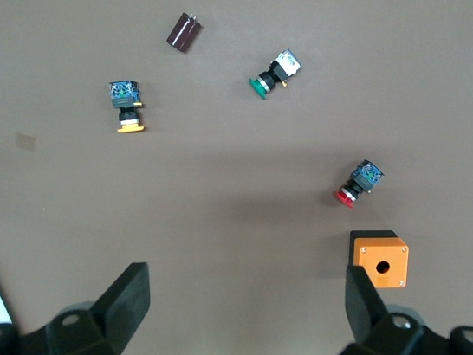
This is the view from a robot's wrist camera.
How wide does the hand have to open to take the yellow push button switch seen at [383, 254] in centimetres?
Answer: 9
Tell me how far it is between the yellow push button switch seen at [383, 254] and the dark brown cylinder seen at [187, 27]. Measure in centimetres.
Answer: 46
